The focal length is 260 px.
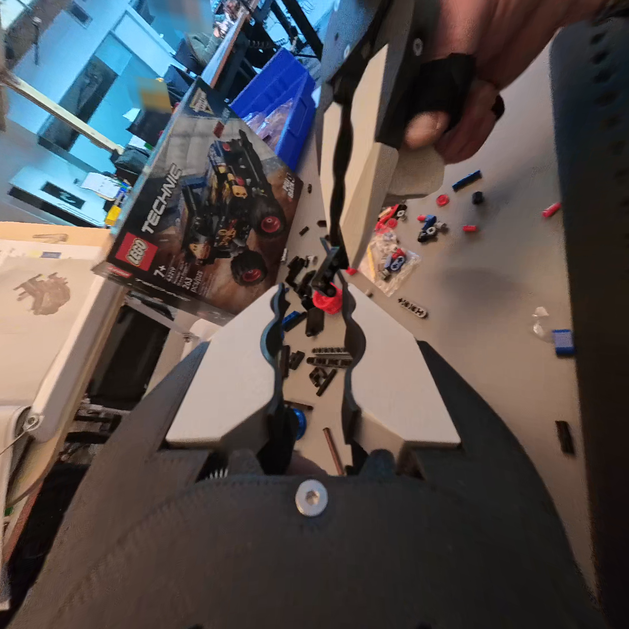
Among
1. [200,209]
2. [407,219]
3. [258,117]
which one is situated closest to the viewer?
[407,219]

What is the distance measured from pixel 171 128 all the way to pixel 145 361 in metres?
1.293

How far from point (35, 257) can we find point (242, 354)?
0.440m

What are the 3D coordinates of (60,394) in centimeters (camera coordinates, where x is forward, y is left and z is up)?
(26.8, 25.8, -8.1)

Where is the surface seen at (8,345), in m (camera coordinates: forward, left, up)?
(0.288, 0.334, -0.034)

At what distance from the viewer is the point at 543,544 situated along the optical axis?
47 millimetres

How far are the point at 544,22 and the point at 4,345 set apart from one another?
0.517 metres

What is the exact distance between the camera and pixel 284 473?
239mm

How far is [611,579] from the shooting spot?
0.113 m

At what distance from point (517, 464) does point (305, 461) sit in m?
0.220

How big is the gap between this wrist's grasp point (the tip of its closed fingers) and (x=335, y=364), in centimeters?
12.5

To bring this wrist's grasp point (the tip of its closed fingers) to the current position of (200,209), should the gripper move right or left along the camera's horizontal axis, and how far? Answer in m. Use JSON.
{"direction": "left", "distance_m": 0.135}

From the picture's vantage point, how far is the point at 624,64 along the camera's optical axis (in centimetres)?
17.4

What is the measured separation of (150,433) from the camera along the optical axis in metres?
0.064

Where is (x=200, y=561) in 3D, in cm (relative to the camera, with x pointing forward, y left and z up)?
(4.2, 1.8, -3.9)

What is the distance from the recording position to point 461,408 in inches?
2.76

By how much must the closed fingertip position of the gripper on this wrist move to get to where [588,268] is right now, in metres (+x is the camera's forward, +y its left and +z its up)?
(0.000, -0.158, 0.011)

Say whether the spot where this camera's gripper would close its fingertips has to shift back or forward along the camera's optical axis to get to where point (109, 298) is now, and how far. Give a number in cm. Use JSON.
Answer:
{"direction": "forward", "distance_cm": 17.8}

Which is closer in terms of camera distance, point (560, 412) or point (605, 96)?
point (560, 412)

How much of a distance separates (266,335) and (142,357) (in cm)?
147.1

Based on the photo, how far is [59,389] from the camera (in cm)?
26.7

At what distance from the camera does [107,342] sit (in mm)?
1203

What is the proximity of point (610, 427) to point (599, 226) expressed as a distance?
11.1cm

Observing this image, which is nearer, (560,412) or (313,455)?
(560,412)

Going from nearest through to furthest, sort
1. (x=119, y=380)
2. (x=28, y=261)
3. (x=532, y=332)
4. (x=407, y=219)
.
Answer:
(x=532, y=332), (x=407, y=219), (x=28, y=261), (x=119, y=380)

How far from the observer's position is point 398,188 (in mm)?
147

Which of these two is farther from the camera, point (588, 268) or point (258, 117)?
point (258, 117)
